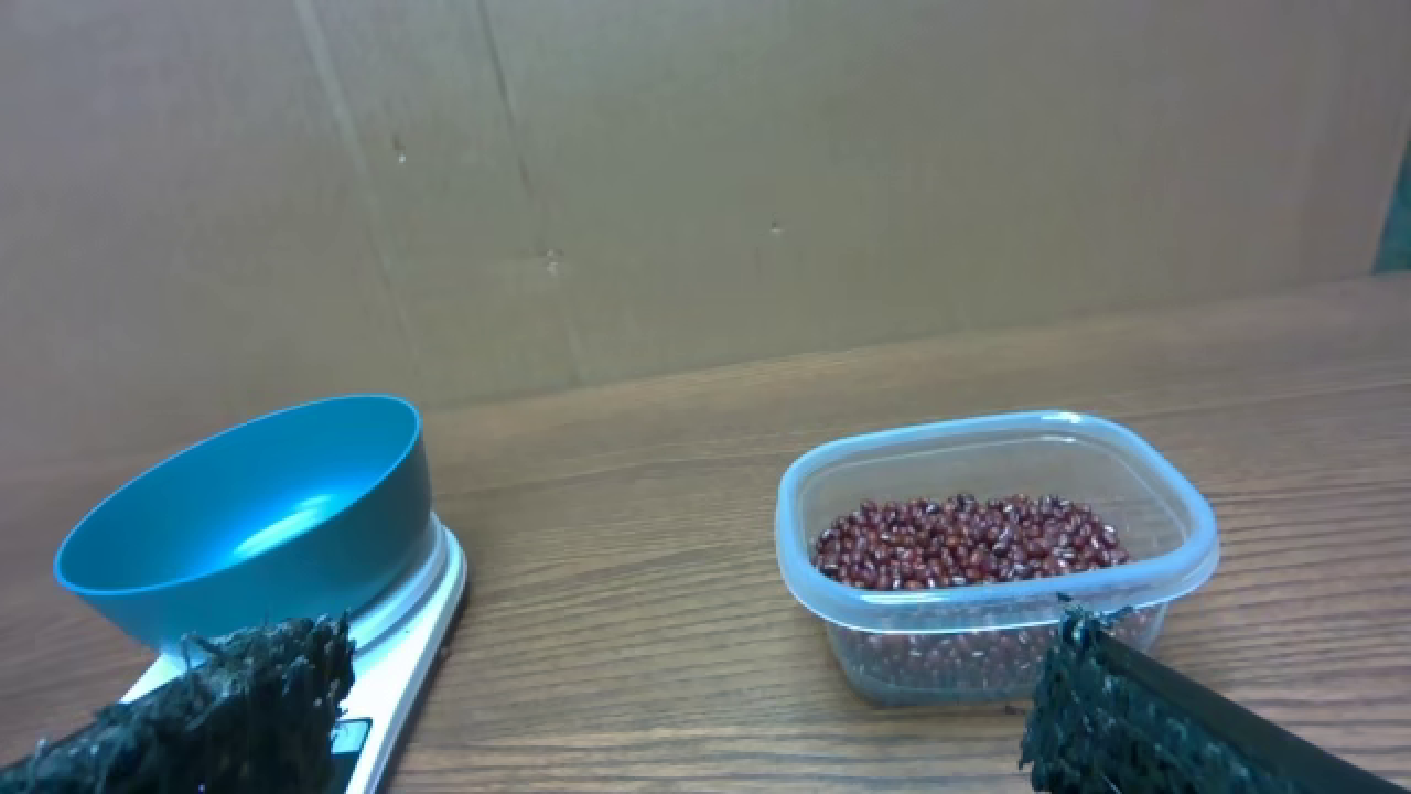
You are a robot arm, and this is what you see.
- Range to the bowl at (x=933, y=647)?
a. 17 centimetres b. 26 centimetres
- b.
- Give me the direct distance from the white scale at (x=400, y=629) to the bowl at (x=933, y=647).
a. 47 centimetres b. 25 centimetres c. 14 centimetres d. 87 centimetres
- b.
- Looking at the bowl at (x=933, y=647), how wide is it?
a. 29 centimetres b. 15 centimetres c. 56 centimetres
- b.
